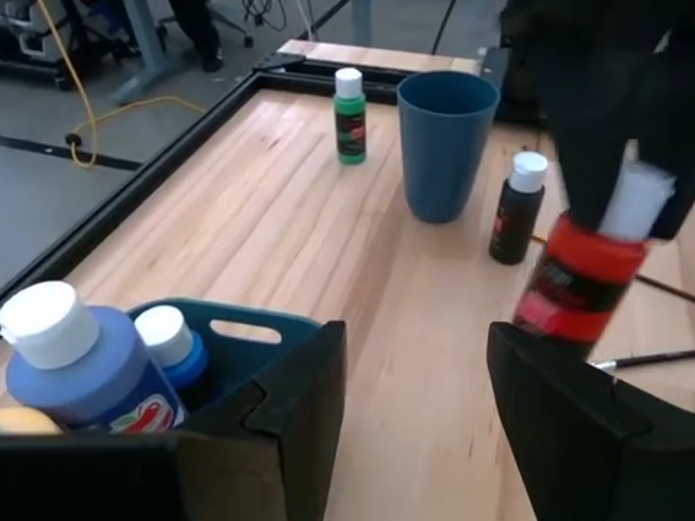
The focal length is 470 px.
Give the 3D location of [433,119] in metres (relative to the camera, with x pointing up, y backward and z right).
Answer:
(0.111, -0.366, 0.068)

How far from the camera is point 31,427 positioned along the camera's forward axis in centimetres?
17.3

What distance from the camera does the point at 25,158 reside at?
216.9cm

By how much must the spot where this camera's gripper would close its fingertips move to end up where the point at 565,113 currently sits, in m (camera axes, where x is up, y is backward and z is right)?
(0.068, -0.041, 0.055)

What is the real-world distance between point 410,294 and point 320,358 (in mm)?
314

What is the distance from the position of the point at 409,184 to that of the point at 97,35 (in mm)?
2993

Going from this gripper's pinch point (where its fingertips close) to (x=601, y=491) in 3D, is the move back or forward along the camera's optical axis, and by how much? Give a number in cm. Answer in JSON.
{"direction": "back", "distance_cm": 4.9}

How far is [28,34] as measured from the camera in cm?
246.7

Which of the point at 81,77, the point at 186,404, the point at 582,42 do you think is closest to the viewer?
the point at 582,42

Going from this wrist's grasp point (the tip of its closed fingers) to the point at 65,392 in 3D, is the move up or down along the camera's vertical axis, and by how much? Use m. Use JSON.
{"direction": "down", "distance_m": 0.031}

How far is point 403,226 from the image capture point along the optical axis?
0.455 metres

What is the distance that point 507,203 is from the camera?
1.217ft

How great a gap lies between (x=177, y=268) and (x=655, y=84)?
1.247 feet

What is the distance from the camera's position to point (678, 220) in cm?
15.1

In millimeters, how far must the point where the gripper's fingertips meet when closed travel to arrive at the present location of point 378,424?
223

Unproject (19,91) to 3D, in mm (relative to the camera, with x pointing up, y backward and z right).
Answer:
(912, -2638, -1768)

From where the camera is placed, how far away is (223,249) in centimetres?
44.3

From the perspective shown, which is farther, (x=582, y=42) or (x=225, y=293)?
(x=225, y=293)

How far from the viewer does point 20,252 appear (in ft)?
5.679

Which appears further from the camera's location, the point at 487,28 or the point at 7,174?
the point at 487,28

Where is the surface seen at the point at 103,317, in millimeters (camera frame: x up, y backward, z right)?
(-25, -207, -104)

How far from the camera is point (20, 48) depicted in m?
2.605

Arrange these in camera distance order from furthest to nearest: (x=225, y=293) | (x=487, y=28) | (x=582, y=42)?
(x=487, y=28)
(x=225, y=293)
(x=582, y=42)

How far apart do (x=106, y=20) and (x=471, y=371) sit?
127.35 inches

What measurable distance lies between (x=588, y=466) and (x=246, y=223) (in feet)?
1.419

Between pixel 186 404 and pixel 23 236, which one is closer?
pixel 186 404

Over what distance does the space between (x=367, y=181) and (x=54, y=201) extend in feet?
6.097
